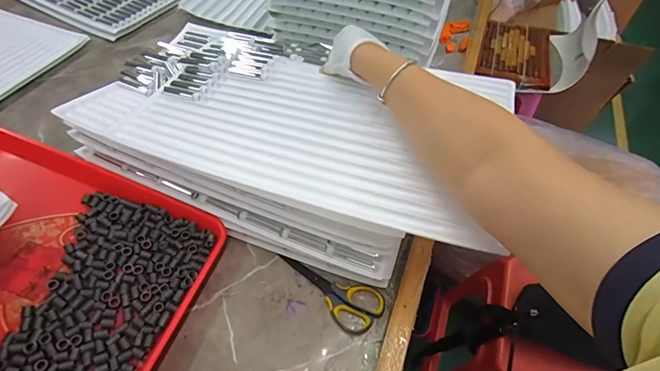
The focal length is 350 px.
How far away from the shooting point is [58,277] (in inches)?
16.95

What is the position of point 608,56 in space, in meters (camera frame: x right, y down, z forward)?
(1.030, -0.478, 1.295)

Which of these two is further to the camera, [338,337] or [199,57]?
[199,57]

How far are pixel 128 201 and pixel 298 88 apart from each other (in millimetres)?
294

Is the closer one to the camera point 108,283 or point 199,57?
point 108,283

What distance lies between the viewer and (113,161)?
0.528 m

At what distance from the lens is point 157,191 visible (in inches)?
20.01

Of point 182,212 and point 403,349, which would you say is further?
point 182,212

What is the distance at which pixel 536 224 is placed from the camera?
0.819 feet

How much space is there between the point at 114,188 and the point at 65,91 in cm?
37.1

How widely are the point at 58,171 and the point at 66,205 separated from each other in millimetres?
56

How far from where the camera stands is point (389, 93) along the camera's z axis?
411mm

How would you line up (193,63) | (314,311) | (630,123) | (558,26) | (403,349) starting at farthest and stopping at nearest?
(630,123) → (558,26) → (193,63) → (314,311) → (403,349)

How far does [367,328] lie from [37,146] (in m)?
0.528

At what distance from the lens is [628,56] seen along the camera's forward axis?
1.268m

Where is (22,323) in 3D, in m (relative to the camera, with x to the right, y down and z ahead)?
(-0.352, 0.158, 0.401)

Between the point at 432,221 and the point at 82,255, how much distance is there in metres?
0.439

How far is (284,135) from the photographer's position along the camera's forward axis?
463 mm

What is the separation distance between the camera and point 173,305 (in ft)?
1.457

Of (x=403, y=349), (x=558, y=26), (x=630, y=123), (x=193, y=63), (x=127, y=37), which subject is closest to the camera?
(x=403, y=349)

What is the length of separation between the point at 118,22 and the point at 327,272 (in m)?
0.798

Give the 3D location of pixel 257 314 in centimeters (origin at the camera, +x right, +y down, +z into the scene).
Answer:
(-9.4, 16.8, 45.6)

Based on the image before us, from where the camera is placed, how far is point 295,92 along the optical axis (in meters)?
0.505
